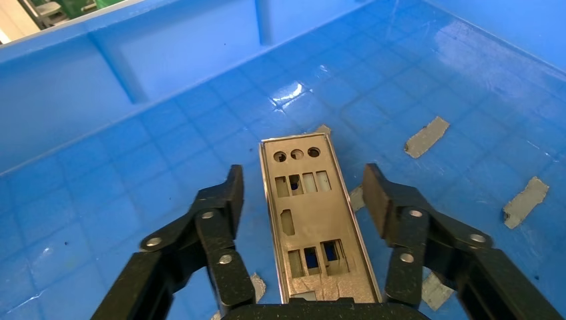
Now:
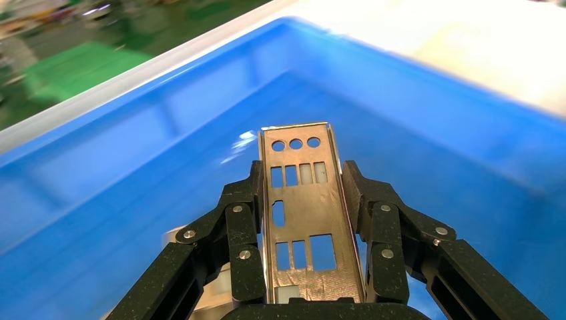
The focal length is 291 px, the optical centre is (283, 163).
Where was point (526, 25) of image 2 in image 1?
out of view
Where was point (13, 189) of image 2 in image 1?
[97, 66]
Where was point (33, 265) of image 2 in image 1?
[110, 156]
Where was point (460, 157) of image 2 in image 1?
out of view
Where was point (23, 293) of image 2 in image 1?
[100, 182]
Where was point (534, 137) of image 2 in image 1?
out of view
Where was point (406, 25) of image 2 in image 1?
out of view
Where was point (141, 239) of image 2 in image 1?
[225, 149]
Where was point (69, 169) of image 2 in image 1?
[154, 56]
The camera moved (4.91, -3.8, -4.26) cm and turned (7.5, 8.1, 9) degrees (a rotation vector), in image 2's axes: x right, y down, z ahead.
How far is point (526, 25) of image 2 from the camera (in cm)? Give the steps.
In image 1: out of view, so can't triangulate
Depth by eye ≈ 47.8 cm
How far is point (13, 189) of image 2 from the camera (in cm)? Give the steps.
In image 1: (97, 66)
Lens distortion: small
With the camera's turn undone = (97, 66) rotated by (-7.5, -8.1, -9) degrees = (28, 134)
Parallax in y = 134 − 189 = -55 px
Pixels from centre = 134 − 163 = -29 px
Depth = (focal length × move down − pixels from centre × move ahead) ÷ parallax = (291 × (-3.8) − (-29) × (-4.26)) ÷ (-55) = (-1105.8 − 123.54) ÷ (-55) = -1229.34 ÷ (-55) = 22.4 cm
